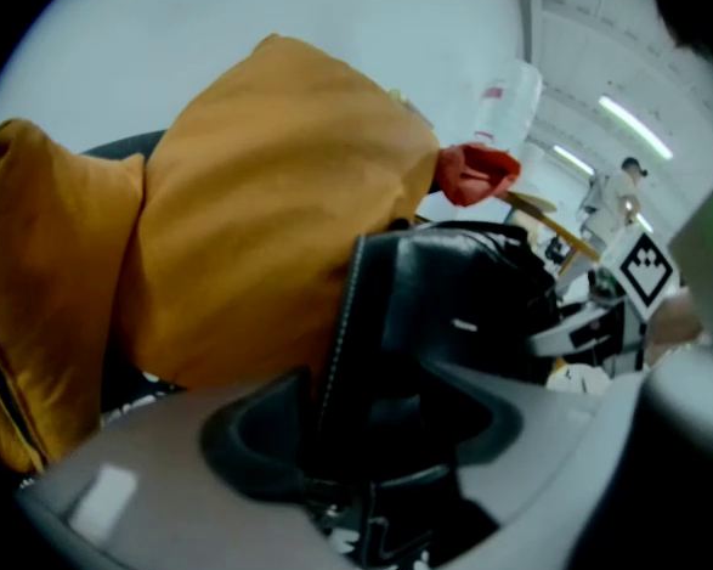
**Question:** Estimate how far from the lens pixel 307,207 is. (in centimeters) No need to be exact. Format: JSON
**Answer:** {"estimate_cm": 16}

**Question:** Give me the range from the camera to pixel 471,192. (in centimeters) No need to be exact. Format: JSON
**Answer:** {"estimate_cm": 29}

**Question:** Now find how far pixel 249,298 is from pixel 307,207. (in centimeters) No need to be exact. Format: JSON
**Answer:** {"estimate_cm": 9}

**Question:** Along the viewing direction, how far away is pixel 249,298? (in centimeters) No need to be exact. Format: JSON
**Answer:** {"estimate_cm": 14}

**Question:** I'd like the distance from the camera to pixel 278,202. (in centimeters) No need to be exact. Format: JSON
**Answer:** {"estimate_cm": 14}

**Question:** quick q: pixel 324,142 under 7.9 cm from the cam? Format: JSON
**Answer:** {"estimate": false}

